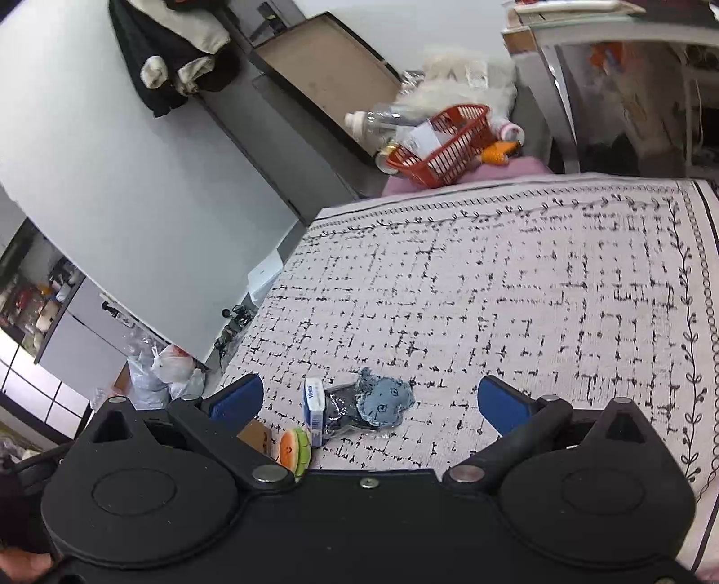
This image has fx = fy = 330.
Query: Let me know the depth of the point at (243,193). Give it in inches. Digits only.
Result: 59.7
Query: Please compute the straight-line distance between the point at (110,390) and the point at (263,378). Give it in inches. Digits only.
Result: 88.7
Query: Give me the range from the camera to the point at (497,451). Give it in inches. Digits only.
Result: 2.5
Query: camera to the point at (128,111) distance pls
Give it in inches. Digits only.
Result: 39.0
